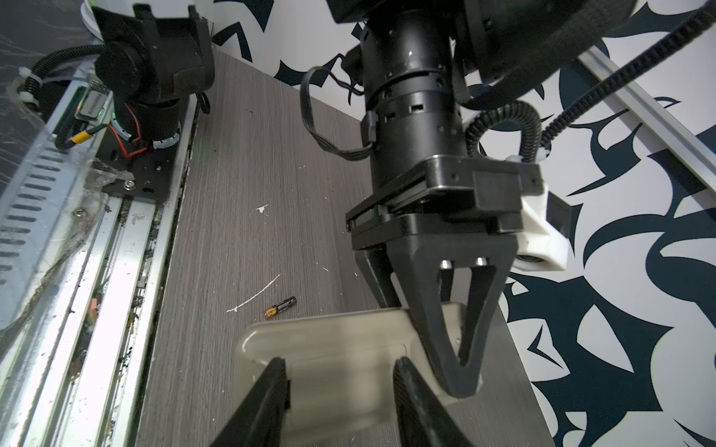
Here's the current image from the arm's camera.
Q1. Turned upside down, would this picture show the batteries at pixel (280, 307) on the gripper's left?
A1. No.

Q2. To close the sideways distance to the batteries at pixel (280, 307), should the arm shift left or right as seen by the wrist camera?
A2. Left.

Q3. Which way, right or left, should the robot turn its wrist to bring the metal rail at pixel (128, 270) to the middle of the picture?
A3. Left.

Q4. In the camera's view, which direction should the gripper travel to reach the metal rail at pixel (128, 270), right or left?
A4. Left.

